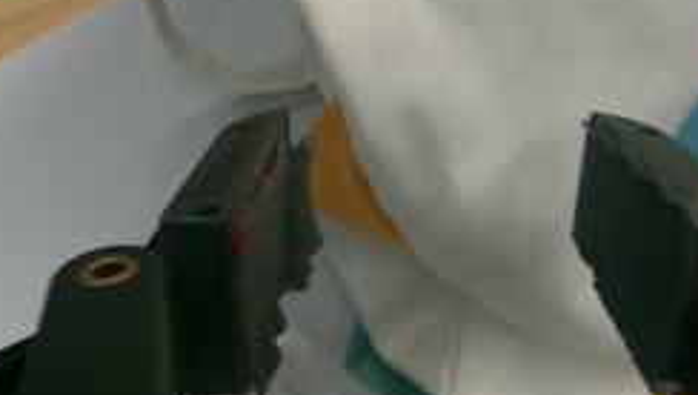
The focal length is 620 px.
point x=92, y=279 depth - 69 millimeters
Distance (point x=92, y=279, the tote bag at x=573, y=12) - 135 millimeters
lens-to-point x=201, y=284 distance - 74 millimeters
Distance (point x=201, y=284, point x=516, y=287) - 118 millimeters
the tote bag at x=573, y=12 range from camera - 156 millimeters
closest to lens, point x=347, y=356 or point x=556, y=41 - point x=556, y=41
